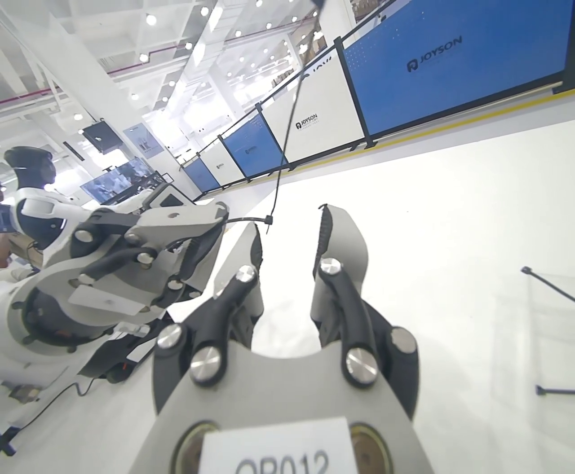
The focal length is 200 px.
Please tell me the depth of pixel column 440, row 283 as seen from the camera. Answer: 8.7 inches from the camera.
What depth would a depth sensor at the camera report for pixel column 106, row 313? Answer: 5.8 inches, roughly.
does pixel column 354, row 304 sit further than 2 inches away from the lens
Yes or no? Answer: yes
Please identify which of pixel column 478, row 395 and pixel column 347, row 308 is nearest the camera. Answer: Pretty sure it's pixel column 347, row 308.
Depth to pixel column 484, row 279, please. Answer: Roughly 8.0 inches.
